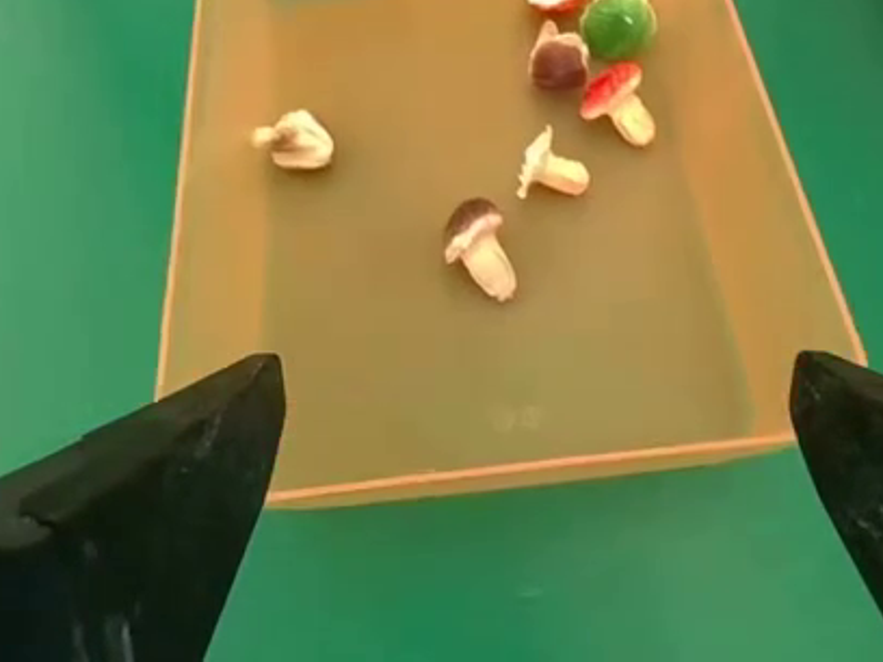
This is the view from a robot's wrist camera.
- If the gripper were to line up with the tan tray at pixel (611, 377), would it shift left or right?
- right
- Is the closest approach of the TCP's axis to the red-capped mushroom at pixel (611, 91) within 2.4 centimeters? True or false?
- false
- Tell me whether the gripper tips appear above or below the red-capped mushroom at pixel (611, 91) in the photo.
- The gripper tips appear below the red-capped mushroom at pixel (611, 91) in the photo.
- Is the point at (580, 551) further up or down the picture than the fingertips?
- In the picture, the point at (580, 551) appears further down.
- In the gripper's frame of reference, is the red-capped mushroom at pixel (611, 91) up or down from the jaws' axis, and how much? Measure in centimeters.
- The gripper should go 2.4 centimeters up.
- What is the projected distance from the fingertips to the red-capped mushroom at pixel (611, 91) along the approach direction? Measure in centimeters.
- I'd say 19.5 centimeters.
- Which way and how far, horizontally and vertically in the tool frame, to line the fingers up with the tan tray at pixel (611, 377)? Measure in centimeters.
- Move the gripper 4.0 centimeters right and 6.5 centimeters down.
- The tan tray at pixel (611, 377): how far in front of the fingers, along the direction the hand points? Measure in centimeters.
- Around 12.1 centimeters to go.
